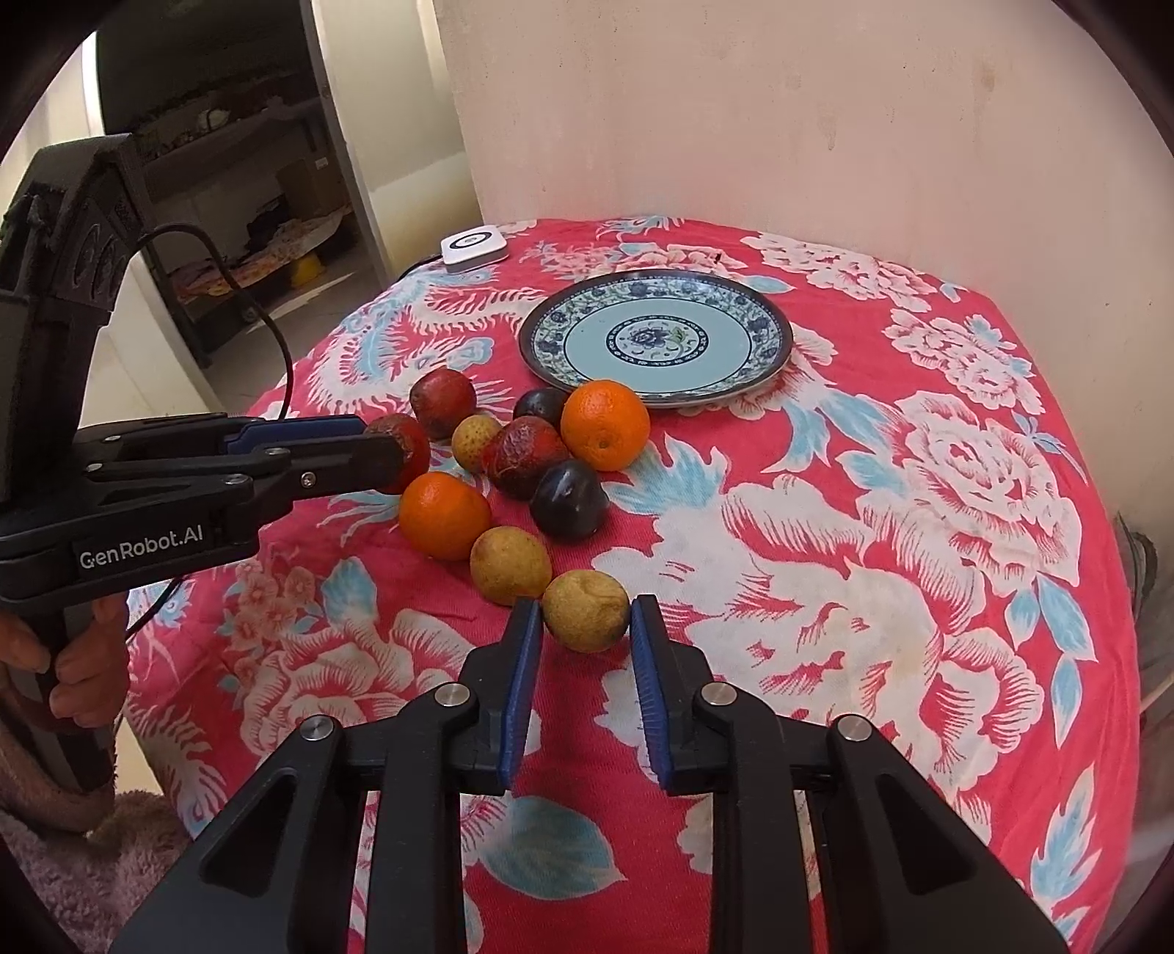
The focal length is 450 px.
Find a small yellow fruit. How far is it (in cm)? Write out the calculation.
Position in the image: (585, 604)
Edges: (585, 570), (585, 652)
Size in the image = 652 - 570 = 82 px
Actual size ≈ 2.2 cm
Distance = focal length · actual size / size in the image = 450 · 2.2 / 82 = 12.1 cm
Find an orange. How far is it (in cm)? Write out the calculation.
Position in the image: (605, 419)
Edges: (567, 399), (643, 448)
Size in the image = √((643 - 567)² + (448 - 399)²) = 90 px
Actual size ≈ 3.4 cm
Distance = focal length · actual size / size in the image = 450 · 3.4 / 90 = 17.0 cm
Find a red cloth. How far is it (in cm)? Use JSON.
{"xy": [882, 534], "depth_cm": 14.5}
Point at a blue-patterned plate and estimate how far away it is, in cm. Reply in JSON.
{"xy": [687, 339], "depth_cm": 23.7}
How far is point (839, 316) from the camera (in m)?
0.249
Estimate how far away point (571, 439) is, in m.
0.168
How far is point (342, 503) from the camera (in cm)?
19.2
